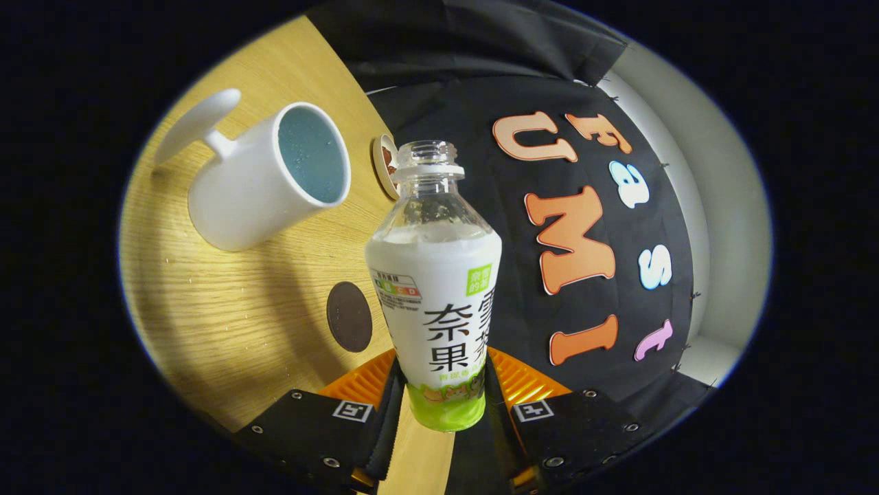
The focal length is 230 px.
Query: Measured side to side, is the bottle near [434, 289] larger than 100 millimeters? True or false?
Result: false
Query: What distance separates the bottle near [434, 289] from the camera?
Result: Its depth is about 76 millimeters.
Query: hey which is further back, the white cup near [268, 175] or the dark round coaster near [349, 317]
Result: The dark round coaster is the more distant one.
